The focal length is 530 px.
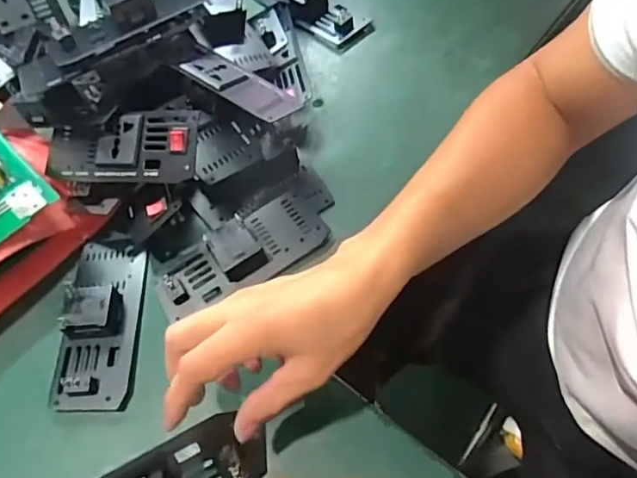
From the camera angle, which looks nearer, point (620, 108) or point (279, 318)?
point (279, 318)

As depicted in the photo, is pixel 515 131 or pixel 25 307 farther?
pixel 25 307

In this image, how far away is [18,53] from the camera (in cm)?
50.4

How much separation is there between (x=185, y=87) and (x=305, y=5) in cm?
17.7

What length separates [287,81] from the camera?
1.613 feet

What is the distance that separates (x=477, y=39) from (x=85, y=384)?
47.5 centimetres

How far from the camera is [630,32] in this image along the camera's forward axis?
301 millimetres

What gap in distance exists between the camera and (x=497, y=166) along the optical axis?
0.38 metres

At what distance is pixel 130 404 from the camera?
0.38 meters

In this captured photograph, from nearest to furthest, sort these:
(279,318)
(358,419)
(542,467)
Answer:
1. (279,318)
2. (358,419)
3. (542,467)

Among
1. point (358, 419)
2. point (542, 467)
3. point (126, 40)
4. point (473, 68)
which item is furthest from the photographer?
point (542, 467)

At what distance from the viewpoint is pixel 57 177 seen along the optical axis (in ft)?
1.45

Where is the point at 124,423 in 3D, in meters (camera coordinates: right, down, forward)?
(-0.137, 0.130, 0.374)

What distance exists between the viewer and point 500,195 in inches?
15.35

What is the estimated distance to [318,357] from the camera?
306mm

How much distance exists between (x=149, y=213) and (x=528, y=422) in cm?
46.6

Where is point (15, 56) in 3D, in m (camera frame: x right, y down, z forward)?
(-0.288, -0.173, 0.505)

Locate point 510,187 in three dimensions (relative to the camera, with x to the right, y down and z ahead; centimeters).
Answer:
(14.2, -3.8, 39.0)

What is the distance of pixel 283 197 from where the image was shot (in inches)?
17.60

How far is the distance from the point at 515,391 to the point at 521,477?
0.09m

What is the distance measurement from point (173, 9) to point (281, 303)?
0.28 meters

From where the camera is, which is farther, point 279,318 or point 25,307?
point 25,307

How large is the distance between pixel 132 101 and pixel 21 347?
0.705 feet
